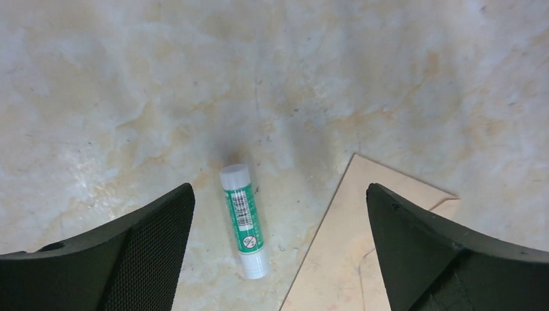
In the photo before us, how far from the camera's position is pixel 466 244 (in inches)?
3.13

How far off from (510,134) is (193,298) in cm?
30.0

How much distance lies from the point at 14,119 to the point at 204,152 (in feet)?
0.372

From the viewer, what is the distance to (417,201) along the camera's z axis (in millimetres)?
247

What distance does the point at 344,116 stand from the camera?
22.0cm

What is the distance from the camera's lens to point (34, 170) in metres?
0.189

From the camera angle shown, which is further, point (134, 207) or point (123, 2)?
point (134, 207)

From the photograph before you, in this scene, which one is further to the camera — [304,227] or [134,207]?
[304,227]

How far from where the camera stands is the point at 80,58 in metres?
0.180

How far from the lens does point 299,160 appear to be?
0.725ft

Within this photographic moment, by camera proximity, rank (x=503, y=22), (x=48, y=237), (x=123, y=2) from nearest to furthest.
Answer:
(x=123, y=2) < (x=48, y=237) < (x=503, y=22)

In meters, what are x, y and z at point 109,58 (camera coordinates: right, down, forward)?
(-0.101, -0.060, 0.183)

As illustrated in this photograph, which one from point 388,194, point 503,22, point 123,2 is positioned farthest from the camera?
point 503,22

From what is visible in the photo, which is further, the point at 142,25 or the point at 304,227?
the point at 304,227

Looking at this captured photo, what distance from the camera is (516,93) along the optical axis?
0.245 m

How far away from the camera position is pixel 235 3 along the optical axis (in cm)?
18.9

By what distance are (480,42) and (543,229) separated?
0.201 metres

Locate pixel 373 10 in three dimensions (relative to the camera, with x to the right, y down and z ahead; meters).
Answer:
(0.070, -0.102, 0.207)

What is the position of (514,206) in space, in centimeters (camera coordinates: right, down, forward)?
(22.6, 4.8, 27.2)

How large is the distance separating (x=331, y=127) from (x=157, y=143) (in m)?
0.123

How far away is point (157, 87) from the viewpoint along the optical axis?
19.2 centimetres

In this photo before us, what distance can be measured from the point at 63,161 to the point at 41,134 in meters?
0.020

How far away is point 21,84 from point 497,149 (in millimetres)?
356
